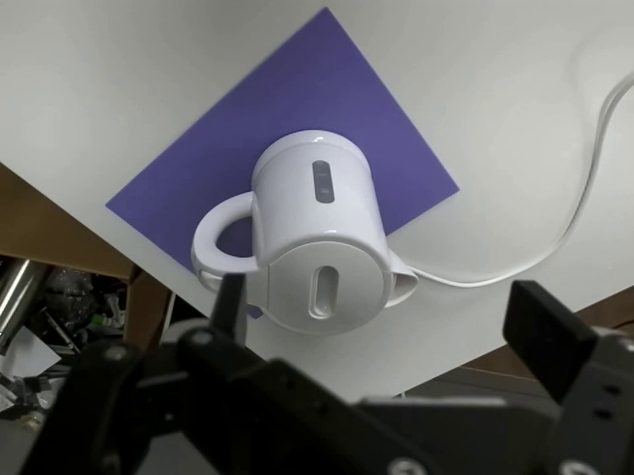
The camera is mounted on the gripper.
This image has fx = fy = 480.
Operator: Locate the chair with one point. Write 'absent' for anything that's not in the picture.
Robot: absent
Operator: What depth does the camera see the spot at (555, 53) at? Use cm.
Robot: 50.0
Operator: What's the distance to the spot at (429, 30) from the camera position? Use cm.
Robot: 47.5
Operator: Compute the norm of the vector from the white electric kettle at (318, 227) to the spot at (601, 272). Use cm. Write 'absent' for anything that's not in the picture.
Robot: 48.7
